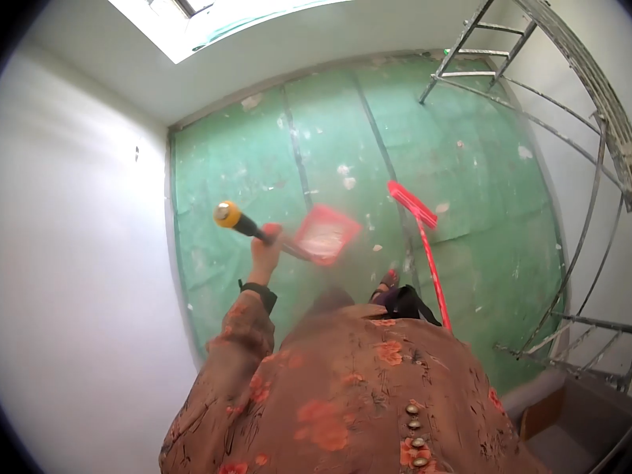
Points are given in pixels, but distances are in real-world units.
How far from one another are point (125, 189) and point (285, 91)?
1.358 metres

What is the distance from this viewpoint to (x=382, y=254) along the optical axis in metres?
1.315

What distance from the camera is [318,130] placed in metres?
1.433

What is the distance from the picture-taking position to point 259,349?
1.189ft

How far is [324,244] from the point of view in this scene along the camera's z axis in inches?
45.99

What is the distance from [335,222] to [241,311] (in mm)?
851

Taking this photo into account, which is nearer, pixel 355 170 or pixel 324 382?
pixel 324 382

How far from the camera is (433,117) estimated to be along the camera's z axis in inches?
51.96

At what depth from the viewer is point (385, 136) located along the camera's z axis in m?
1.369

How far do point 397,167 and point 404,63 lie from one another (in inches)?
34.82

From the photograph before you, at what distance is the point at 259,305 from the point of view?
0.477 metres

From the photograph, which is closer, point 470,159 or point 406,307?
point 406,307

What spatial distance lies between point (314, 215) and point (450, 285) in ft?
2.826

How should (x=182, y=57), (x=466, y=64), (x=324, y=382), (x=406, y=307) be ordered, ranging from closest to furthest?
1. (x=324, y=382)
2. (x=406, y=307)
3. (x=182, y=57)
4. (x=466, y=64)

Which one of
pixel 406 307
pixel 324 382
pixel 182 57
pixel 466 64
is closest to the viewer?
pixel 324 382

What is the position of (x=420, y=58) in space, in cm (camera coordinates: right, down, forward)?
(77.2, -138.4, 136.7)

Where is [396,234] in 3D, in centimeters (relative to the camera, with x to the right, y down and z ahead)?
(44.6, -1.5, 129.8)

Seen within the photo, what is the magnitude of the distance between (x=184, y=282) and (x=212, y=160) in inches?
34.95

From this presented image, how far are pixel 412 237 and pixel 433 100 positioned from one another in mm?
967

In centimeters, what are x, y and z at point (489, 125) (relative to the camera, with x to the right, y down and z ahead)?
(115.5, -77.2, 120.7)

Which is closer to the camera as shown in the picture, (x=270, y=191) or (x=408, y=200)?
(x=408, y=200)

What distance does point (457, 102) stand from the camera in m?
1.266

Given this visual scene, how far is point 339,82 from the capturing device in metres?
1.433
